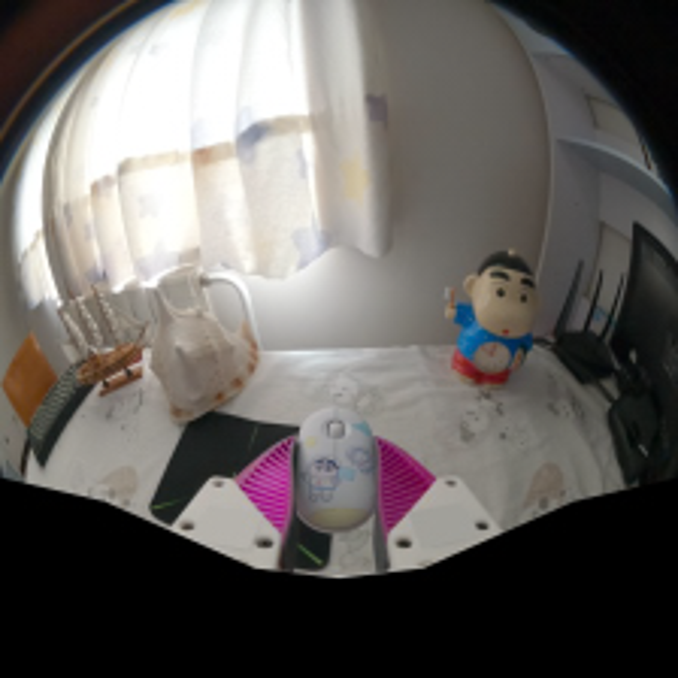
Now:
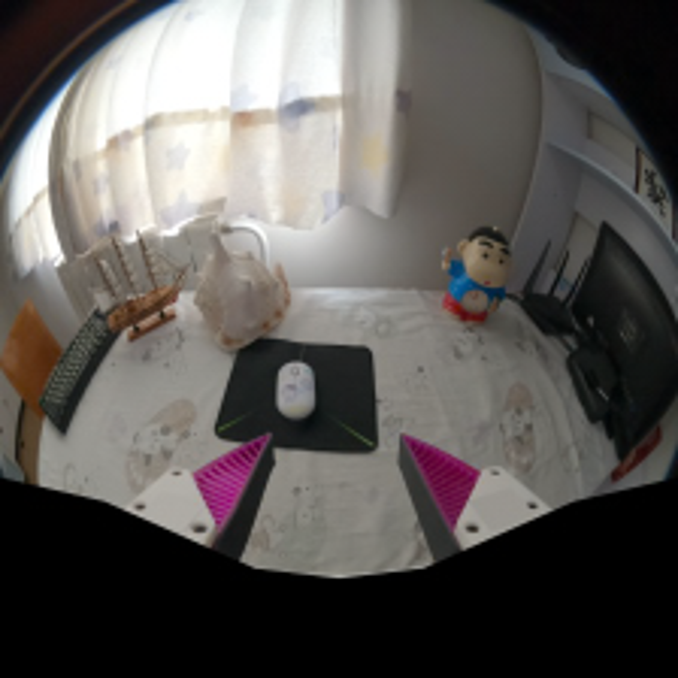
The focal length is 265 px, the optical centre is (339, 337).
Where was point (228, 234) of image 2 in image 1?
[206, 286]
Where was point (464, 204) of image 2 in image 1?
[476, 231]
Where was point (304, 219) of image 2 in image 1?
[273, 266]
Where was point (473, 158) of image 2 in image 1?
[479, 173]
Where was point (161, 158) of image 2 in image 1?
[134, 205]
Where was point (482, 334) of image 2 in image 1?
[503, 400]
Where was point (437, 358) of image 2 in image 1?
[435, 443]
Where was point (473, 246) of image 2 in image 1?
[483, 282]
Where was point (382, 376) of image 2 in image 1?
hidden
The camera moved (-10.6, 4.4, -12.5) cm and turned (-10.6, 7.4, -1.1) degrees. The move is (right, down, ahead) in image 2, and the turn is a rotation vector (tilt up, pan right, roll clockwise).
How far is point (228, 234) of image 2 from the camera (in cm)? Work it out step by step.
In image 1: (206, 286)
Lens distortion: too large to triangulate
Depth by eye: about 68.8 cm
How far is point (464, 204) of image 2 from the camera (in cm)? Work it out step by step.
In image 1: (476, 231)
Lens distortion: too large to triangulate
Depth by eye: about 68.8 cm
